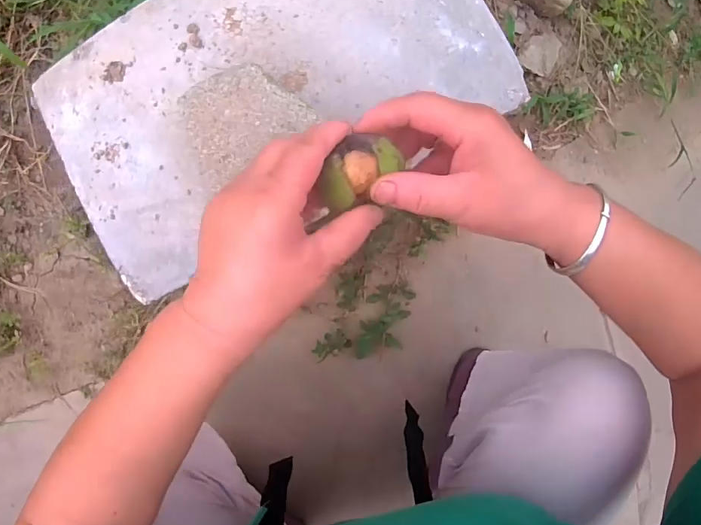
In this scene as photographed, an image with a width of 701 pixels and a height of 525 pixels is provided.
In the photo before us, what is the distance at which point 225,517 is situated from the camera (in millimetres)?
385

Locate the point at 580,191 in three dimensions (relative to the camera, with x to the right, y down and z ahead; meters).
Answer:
(0.131, -0.035, 0.236)

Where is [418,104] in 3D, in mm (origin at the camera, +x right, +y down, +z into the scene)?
(38, -81, 231)

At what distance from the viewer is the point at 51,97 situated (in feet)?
1.173

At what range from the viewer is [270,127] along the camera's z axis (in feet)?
1.068

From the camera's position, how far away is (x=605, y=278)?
246 mm

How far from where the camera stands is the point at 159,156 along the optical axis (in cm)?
37.2

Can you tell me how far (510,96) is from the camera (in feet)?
1.252

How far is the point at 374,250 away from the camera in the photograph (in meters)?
0.592

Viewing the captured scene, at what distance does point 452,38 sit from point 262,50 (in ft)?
0.556

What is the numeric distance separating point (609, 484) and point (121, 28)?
563mm

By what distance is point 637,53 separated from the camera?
1.982 feet

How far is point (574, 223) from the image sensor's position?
9.32 inches

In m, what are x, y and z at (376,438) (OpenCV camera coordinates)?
(0.046, 0.257, 0.645)
